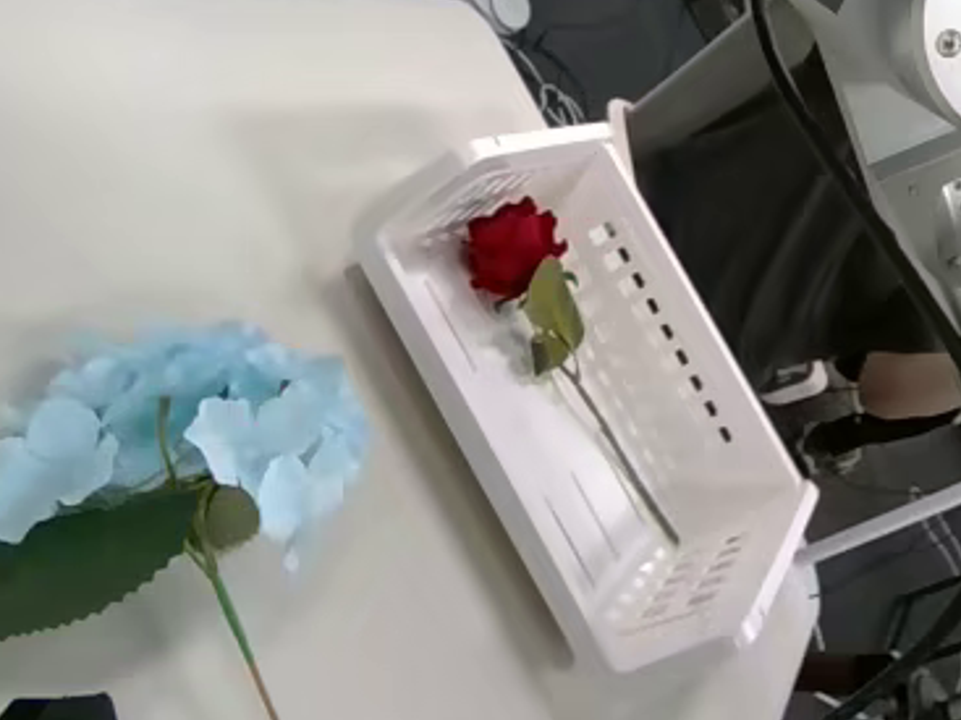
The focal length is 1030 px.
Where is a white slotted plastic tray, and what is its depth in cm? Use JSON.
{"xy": [726, 480], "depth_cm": 88.4}
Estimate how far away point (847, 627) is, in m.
2.815
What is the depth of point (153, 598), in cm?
45.9
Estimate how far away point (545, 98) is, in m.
2.908
